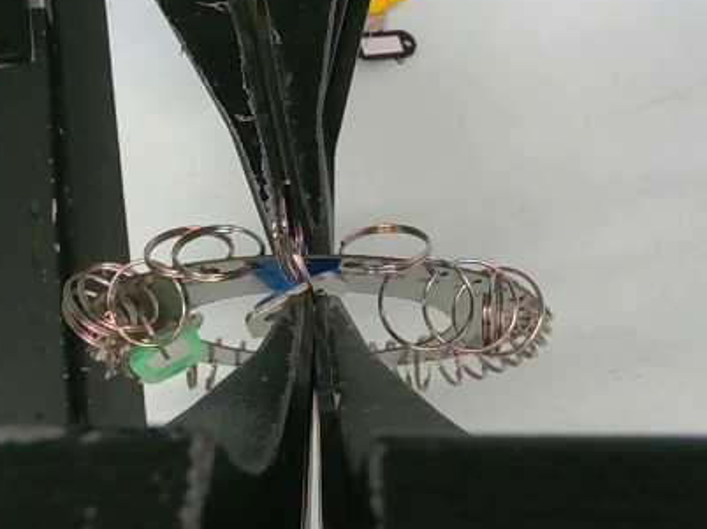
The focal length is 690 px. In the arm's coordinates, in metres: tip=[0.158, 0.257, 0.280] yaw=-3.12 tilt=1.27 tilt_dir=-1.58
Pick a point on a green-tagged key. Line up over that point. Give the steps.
Green-tagged key: pixel (155, 366)
Going straight down, the gripper lands at: (272, 431)
Gap right in the image ~ -0.041 m
Gap up in the image ~ -0.002 m
Image right, in the arm's axes = (cos(yaw), sin(yaw)) = (cos(-3.12), sin(-3.12)) = (-1.000, -0.022)
Image up, in the arm's axes = (-sin(yaw), cos(yaw)) = (0.022, -1.000)
Move = gap right * image right + gap up * image up = -0.041 * (-1.000, -0.022) + (-0.002) * (0.022, -1.000) = (0.041, 0.003) m
New position = tip + move = (0.158, 0.257) + (0.041, 0.003) = (0.199, 0.260) m
Length of the move = sqrt(0.041**2 + 0.003**2) = 0.041 m
Lined up before moving (within 0.02 m)? 0.041 >= 0.02, so no
